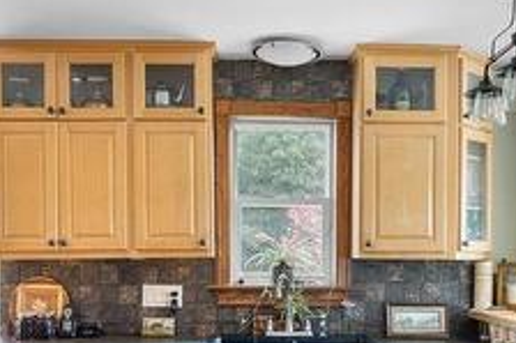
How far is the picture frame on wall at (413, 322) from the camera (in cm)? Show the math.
Opposite edges: (386, 320), (447, 321)
Real size ≈ 33.5 cm
Apparent size = √((447 − 386)² + (321 − 320)²) = 61 px
Focal length ≈ 650 px
Distance = focal length × real size / apparent size = 650 × 33.5 / 61 = 357.0 cm
